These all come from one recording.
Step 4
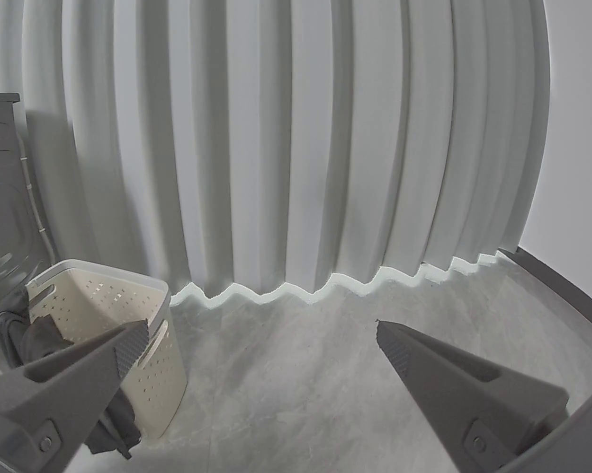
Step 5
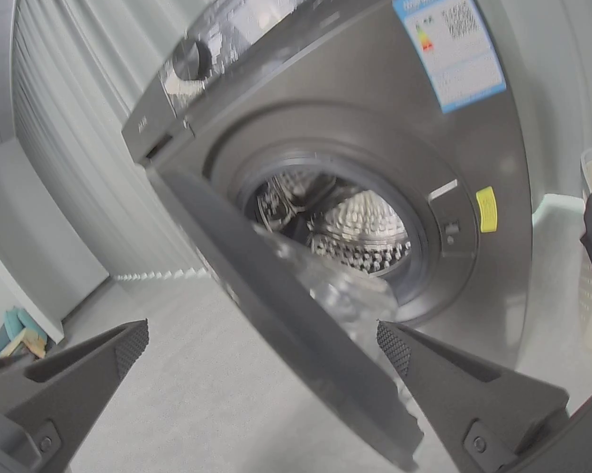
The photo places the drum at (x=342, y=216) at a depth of 68.4 centimetres.
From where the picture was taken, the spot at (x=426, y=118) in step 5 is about 21.3 centimetres away.
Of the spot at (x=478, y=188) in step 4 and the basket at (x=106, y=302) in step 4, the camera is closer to the basket at (x=106, y=302) in step 4.
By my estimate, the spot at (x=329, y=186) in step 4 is 81.7 centimetres from the camera.
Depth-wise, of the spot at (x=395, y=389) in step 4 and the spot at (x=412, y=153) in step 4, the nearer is the spot at (x=395, y=389) in step 4.
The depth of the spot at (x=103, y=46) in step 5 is 77.1 centimetres.
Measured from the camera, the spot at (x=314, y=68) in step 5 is 21.6 centimetres away.
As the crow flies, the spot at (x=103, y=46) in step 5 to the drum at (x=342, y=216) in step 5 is 141.1 centimetres.
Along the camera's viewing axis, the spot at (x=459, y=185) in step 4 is 94.9 centimetres out.
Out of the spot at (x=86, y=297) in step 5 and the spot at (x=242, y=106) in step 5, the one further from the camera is the spot at (x=86, y=297) in step 5.
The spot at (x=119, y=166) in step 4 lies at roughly 71.3 centimetres from the camera.
